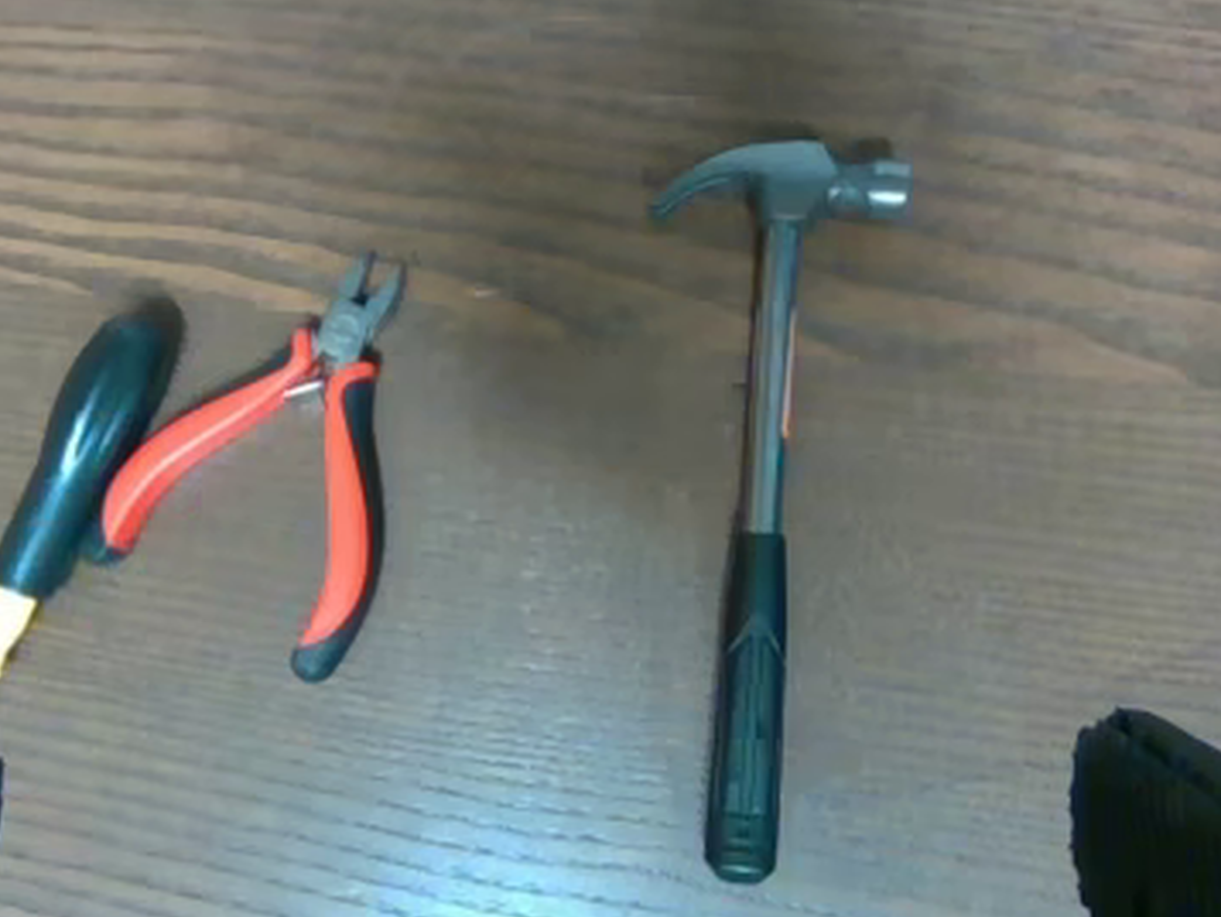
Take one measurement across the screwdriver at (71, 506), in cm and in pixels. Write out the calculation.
Real size ≈ 9.1 cm
Opposite edges: (19, 637), (150, 310)
Size in the image = √((150 - 19)² + (637 - 310)²) = 352 px
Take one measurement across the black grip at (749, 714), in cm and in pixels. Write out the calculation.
Real size ≈ 8.1 cm
Opposite edges: (737, 881), (763, 537)
Size in the image = √((763 - 737)² + (881 - 537)²) = 345 px
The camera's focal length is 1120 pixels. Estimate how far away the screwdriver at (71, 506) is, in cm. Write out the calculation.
Distance from the camera = focal length × real size / size in the image = 1120 × 9.1 / 352 = 29.0 cm
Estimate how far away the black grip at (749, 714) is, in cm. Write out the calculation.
Distance from the camera = focal length × real size / size in the image = 1120 × 8.1 / 345 = 26.3 cm
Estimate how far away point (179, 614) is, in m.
0.29
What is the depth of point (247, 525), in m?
0.30
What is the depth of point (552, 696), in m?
0.28
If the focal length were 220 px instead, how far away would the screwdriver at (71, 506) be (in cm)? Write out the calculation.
Distance from the camera = focal length × real size / size in the image = 220 × 9.1 / 352 = 5.7 cm
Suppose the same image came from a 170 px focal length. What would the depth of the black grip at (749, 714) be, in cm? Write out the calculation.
Distance from the camera = focal length × real size / size in the image = 170 × 8.1 / 345 = 4.0 cm
